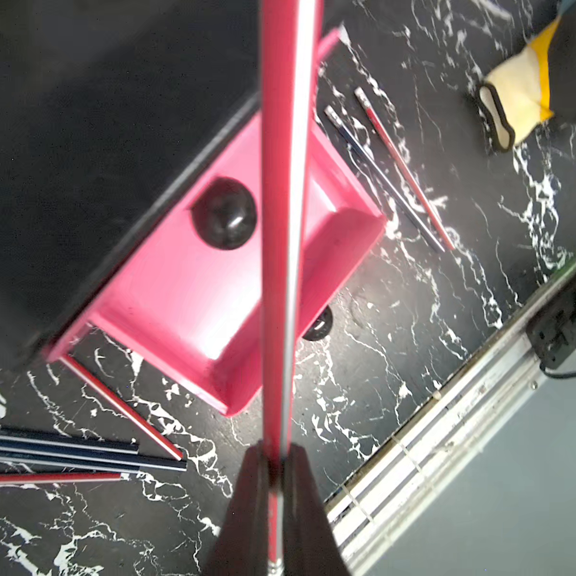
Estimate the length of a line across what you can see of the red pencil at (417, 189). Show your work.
Physical size ≈ 18.8 cm
Edge pixels: (356, 88), (453, 249)
Size in the image = √((453 − 356)² + (249 − 88)²) = 188 px
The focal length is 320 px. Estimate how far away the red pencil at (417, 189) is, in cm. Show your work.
Depth = focal length × physical size ÷ size in the image = 320 × 18.8 ÷ 188 = 32.0 cm
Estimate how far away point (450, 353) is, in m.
0.373
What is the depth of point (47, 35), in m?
0.096
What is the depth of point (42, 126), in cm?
9.7
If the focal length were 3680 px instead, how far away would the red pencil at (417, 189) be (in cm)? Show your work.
Depth = focal length × physical size ÷ size in the image = 3680 × 18.8 ÷ 188 = 368.0 cm
